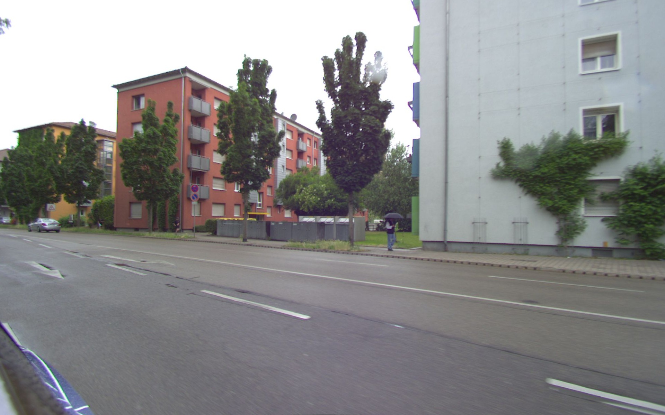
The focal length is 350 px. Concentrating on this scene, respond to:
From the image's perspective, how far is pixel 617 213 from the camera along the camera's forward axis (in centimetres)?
1327

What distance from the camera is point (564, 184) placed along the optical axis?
44.9 feet

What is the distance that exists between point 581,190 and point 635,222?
1978mm

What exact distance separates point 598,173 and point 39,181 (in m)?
54.3

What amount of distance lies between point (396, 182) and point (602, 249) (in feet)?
98.3

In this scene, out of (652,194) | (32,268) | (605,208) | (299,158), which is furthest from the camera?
(299,158)

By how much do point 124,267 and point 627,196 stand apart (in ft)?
59.0

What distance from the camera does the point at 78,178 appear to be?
118 feet

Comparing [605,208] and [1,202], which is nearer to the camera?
[605,208]

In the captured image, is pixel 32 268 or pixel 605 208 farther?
pixel 605 208

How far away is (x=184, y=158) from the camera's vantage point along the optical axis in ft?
108

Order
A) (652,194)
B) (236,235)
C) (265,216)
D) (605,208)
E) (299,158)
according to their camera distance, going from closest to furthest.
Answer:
1. (652,194)
2. (605,208)
3. (236,235)
4. (265,216)
5. (299,158)

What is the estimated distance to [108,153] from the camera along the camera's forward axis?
60.1 m

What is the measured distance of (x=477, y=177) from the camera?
15288mm

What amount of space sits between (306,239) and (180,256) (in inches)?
324

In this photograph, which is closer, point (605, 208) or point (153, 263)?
point (153, 263)

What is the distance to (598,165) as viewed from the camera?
13423 mm

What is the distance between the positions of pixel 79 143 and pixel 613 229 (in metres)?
45.1

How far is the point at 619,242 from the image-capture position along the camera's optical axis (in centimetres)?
1276

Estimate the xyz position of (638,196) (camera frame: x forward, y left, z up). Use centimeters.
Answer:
(1260, -1136, 36)

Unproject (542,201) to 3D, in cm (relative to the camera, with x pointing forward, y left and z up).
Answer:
(1396, -871, 18)

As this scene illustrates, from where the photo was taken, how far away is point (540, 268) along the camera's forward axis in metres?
10.8

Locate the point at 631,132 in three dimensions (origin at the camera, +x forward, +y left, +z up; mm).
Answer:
(13007, -11439, 2713)
